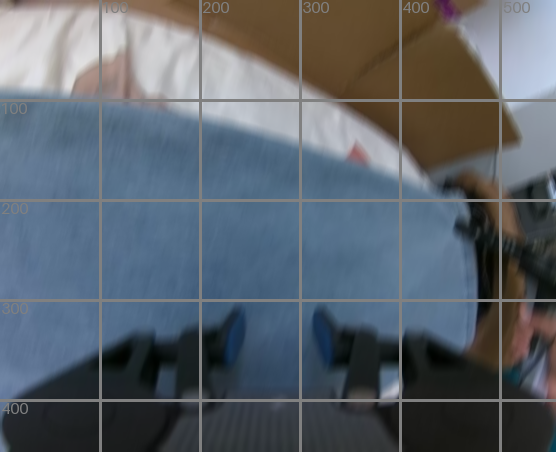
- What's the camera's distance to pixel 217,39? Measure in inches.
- Estimated at 10.5 in.
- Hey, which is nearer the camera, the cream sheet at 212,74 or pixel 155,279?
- It looks like pixel 155,279 is nearer.
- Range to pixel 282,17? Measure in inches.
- About 9.9 in.
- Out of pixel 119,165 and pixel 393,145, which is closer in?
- Pixel 119,165 is the nearer one.
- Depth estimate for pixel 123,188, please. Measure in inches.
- Around 5.0 in.
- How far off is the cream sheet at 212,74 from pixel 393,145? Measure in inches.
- That's roughly 9.1 in.
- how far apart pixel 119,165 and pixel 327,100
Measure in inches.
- My estimate is 9.4 in.
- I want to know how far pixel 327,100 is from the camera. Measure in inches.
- Maybe 11.6 in.
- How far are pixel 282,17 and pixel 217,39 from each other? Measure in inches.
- It's about 3.0 in.
